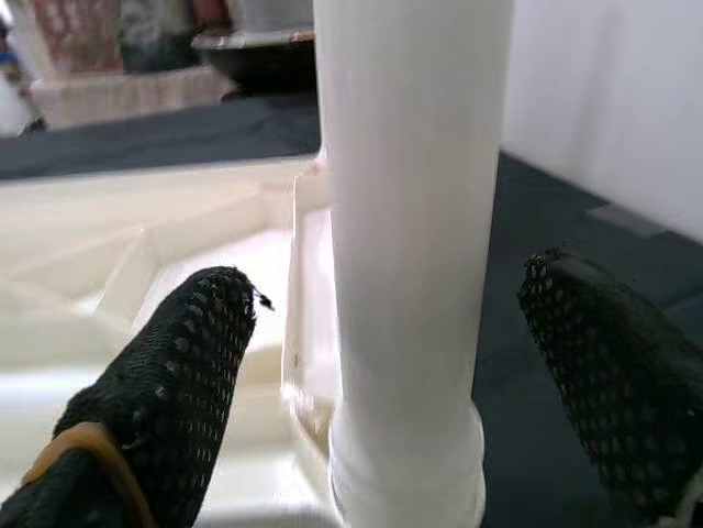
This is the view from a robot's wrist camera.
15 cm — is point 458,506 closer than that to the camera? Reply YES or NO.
YES
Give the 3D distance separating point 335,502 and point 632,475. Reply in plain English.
The distance separating point 335,502 and point 632,475 is roughly 7.5 cm.
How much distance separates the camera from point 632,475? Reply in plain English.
Point 632,475 lies at roughly 6.5 cm from the camera.
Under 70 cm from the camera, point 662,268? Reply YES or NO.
YES
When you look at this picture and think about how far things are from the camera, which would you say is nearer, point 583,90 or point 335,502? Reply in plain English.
From the camera's viewpoint, the closer of point 583,90 and point 335,502 is point 335,502.
